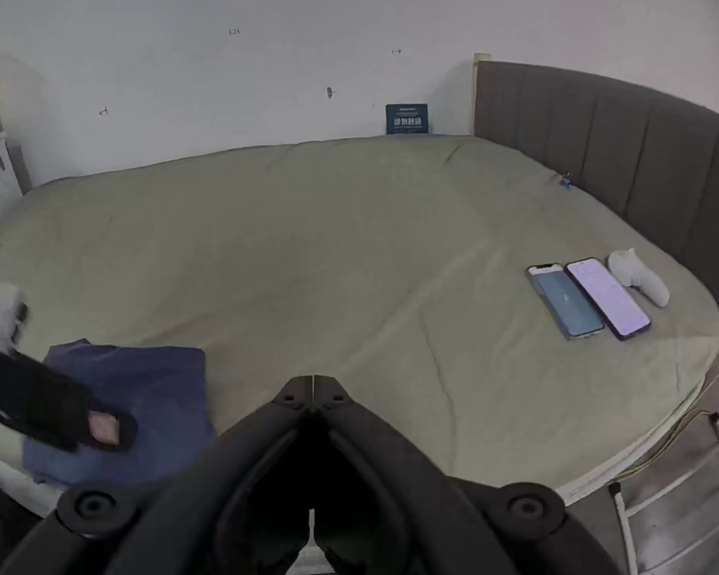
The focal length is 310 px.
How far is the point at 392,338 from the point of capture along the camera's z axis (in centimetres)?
36.5

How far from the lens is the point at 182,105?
94.0cm

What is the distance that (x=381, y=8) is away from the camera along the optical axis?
0.842 meters

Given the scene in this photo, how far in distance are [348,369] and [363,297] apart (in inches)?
4.48

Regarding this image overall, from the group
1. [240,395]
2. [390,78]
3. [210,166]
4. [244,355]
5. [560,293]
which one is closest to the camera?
[240,395]

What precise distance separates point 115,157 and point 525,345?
1.537 meters

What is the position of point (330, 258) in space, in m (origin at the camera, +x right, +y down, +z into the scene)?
(-0.044, -0.044, 0.480)

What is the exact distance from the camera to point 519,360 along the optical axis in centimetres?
33.3

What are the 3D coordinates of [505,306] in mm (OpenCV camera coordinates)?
(195, 30, 397)

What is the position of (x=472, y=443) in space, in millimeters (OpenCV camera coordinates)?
(108, 148, 266)

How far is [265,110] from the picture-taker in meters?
1.025

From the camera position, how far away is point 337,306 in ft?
1.327

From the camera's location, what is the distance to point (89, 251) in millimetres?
478

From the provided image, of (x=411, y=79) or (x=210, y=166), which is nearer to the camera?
(x=210, y=166)

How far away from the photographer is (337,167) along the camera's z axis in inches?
31.64

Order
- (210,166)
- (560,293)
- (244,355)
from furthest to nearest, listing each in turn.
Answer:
(210,166), (560,293), (244,355)

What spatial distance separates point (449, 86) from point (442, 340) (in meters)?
1.150

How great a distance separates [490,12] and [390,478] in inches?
58.99

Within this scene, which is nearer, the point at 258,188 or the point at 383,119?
the point at 258,188

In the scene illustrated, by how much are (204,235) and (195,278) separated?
13.3 centimetres

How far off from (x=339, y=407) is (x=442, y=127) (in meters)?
1.338

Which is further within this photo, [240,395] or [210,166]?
[210,166]

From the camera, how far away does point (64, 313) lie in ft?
1.153
